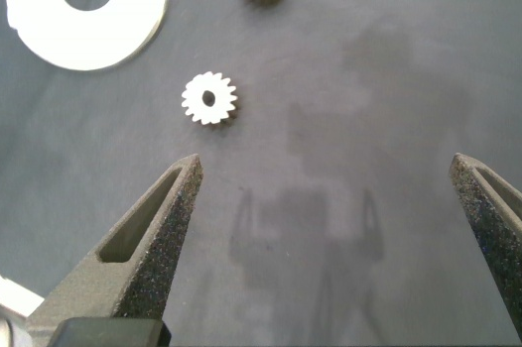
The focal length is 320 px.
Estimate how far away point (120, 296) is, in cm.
6.8
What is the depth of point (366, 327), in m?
0.28
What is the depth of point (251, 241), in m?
0.28
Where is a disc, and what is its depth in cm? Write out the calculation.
Pixel: (123, 36)
Edges: (19, 35), (152, 35)
Apparent span = 152 - 19 = 133 px
Actual span ≈ 11.7 cm
Depth = focal length * actual span / apparent span = 320 * 11.7 / 133 = 28.2 cm
